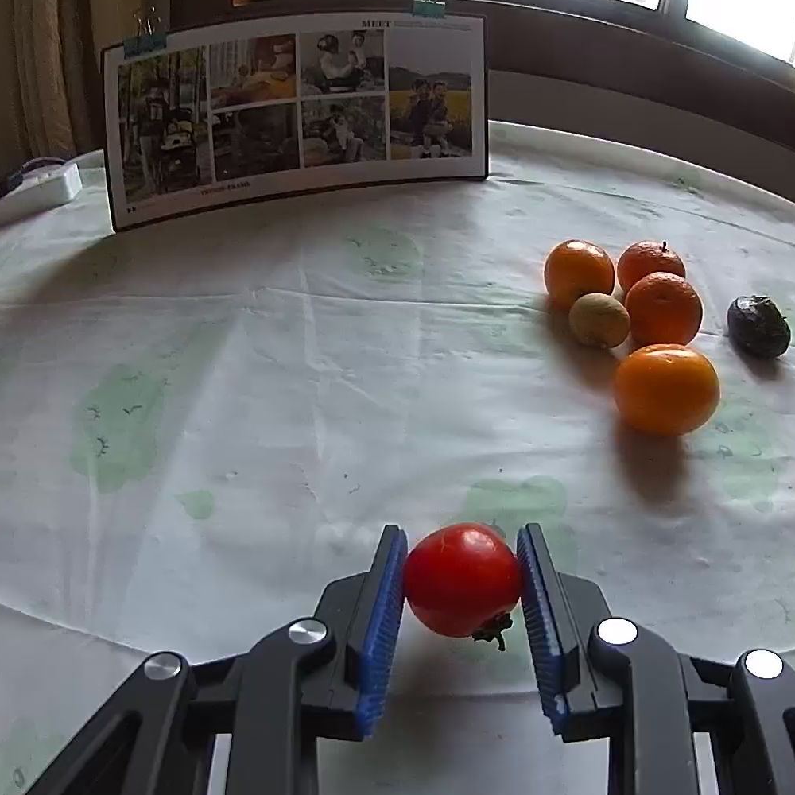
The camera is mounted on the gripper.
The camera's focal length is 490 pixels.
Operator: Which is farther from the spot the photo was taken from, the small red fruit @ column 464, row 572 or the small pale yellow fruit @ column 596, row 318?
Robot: The small pale yellow fruit.
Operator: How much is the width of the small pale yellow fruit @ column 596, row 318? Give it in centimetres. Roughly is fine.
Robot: 3cm.
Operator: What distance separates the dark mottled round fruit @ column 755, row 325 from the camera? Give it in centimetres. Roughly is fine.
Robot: 23cm.
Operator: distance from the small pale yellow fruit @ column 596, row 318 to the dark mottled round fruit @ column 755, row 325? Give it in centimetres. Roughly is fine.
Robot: 10cm.
